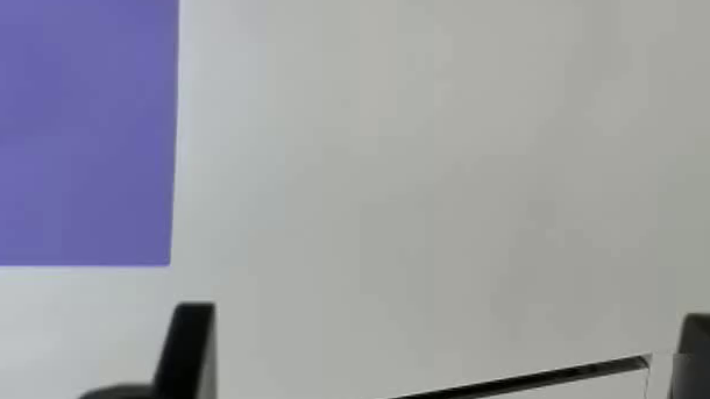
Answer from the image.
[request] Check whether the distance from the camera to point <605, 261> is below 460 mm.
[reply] Nope
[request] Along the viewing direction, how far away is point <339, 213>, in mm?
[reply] 720 mm
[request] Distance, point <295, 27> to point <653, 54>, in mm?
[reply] 304 mm
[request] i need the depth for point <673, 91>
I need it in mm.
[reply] 752 mm
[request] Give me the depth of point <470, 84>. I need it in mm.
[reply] 701 mm
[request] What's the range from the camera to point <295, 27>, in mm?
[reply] 643 mm
